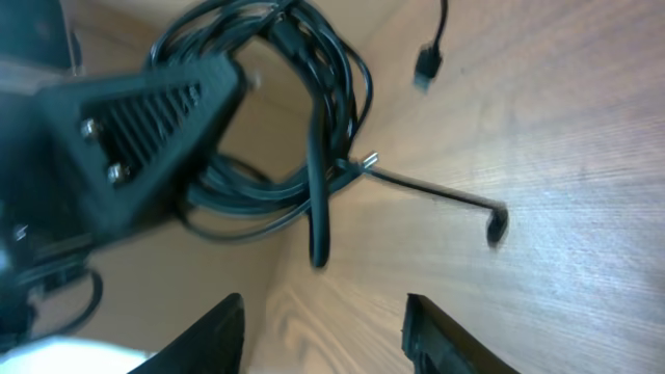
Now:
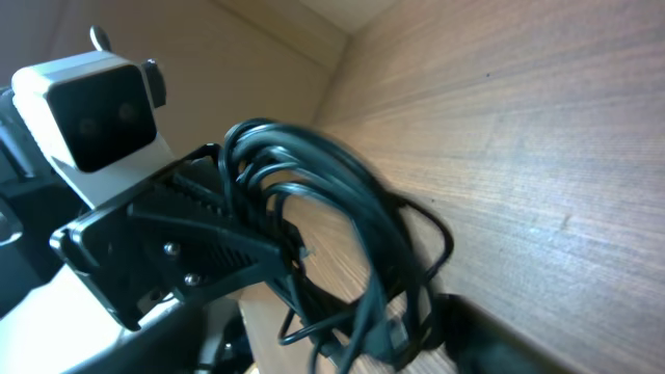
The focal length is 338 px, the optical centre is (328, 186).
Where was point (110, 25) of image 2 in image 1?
hidden
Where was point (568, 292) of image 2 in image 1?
[610, 242]
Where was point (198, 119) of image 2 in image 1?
hidden
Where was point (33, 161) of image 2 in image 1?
out of view
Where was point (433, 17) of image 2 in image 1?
[400, 43]
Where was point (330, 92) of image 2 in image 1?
hidden
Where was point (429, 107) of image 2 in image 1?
[412, 117]
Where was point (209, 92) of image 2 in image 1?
hidden
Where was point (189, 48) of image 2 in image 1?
hidden
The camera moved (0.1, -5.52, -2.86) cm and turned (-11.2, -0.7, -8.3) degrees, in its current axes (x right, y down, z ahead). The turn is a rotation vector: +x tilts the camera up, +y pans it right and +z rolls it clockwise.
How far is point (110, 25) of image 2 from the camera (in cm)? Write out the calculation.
Match in image 1: hidden, so can't triangulate
Depth ≈ 75.3 cm
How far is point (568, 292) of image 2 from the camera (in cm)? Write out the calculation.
Match in image 1: (610, 242)
Lens distortion: small
Corrected for the turn = (610, 242) rotated by (11.2, 0.7, 8.3) degrees = (604, 216)
Parallax in y = 216 − 292 = -76 px
Pixels from centre = 216 − 186 = 30 px
Depth = (focal length × move down − pixels from centre × move ahead) / parallax = (338 × (-5.52) − 30 × (-2.86)) / (-76) = (-1865.76 − (-85.8)) / (-76) = -1779.96 / (-76) = 23.4 cm
